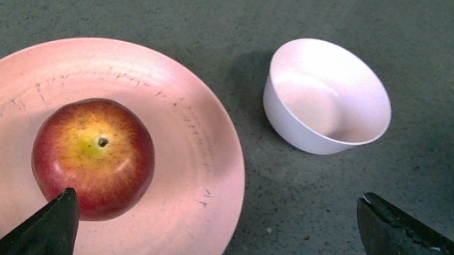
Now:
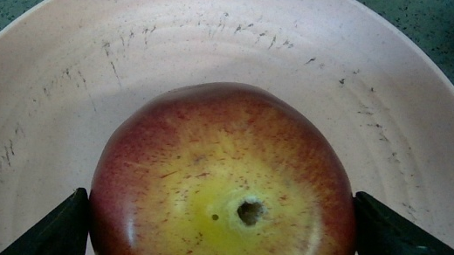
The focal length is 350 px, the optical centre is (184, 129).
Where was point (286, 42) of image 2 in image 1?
[145, 83]
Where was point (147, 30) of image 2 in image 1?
[63, 76]
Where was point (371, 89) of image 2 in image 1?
[189, 107]
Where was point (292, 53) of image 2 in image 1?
[149, 89]
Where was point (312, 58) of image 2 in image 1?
[159, 92]
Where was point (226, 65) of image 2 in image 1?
[110, 97]
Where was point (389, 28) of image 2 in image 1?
[193, 76]
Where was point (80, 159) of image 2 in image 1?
[23, 149]
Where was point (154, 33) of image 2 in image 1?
[68, 78]
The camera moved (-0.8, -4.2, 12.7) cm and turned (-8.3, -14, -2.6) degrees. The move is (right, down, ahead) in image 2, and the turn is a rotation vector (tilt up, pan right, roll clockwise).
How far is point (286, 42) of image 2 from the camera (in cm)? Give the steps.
In image 1: (145, 83)
Lens distortion: small
Corrected for the turn = (145, 83) rotated by (8.3, 14, 2.6) degrees = (235, 30)
Disparity in x = 235 - 286 = -51 px
Pixels from centre = 235 - 184 = 51 px
Depth = (focal length · move right - pixels from centre · move ahead) / disparity = (350 · (-0.8) - 51 · 12.7) / (-51) = (-280 - 647.7) / (-51) = -927.7 / (-51) = 18.2 cm
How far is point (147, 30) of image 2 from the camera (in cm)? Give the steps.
In image 1: (63, 76)
Lens distortion: small
Corrected for the turn = (63, 76) rotated by (8.3, 14, 2.6) degrees = (154, 23)
Disparity in x = 154 - 147 = 7 px, too small to triangulate
Depth ≈ 17.6 cm
